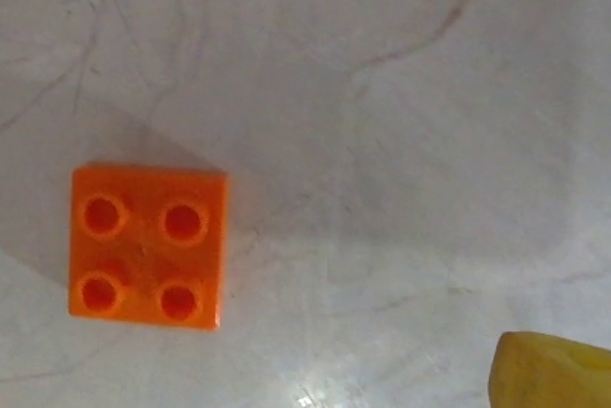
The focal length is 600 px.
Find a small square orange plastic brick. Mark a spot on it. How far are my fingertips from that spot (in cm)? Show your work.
Where the fingertips would meet: at (223, 368), depth ≈ 9.3 cm
Small square orange plastic brick: at (147, 265), depth ≈ 12.1 cm
Ahead = object depth - fingertip depth = 12.1 - 9.3 = 2.8 cm
Right of the fingertips ≈ -1.5 cm
Down from the fingertips ≈ -1.0 cm
Total distance = sqrt(ahead^2 + right^2 + down^2) = sqrt(2.8^2 + (-1.5)^2 + (-1.0)^2) = 3.3 cm
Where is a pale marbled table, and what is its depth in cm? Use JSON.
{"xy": [472, 78], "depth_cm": 12.1}
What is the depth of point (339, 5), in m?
0.121
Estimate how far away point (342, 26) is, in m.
0.122
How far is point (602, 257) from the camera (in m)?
0.123
